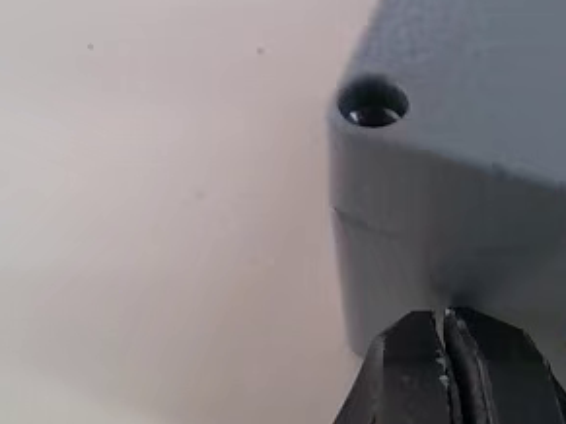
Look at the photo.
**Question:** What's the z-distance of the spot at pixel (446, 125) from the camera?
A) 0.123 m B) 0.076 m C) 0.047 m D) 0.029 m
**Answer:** B

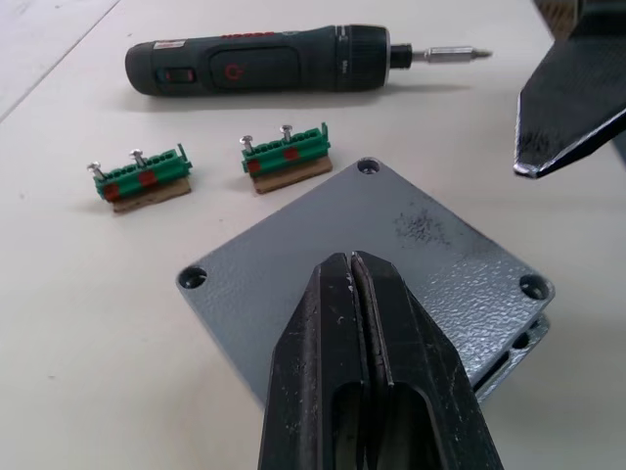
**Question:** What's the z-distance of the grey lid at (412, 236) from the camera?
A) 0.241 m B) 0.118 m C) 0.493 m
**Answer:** B

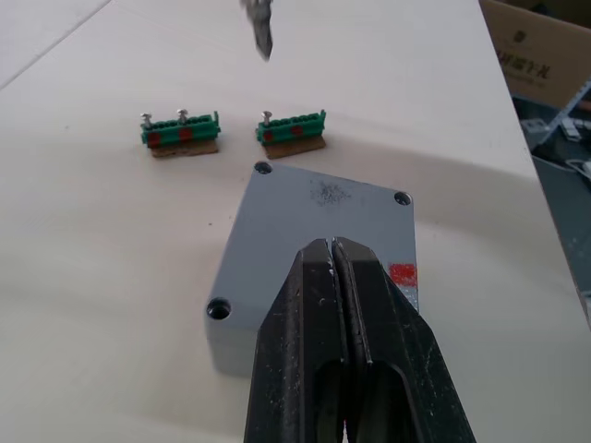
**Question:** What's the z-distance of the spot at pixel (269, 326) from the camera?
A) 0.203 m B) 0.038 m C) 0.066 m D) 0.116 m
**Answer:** C

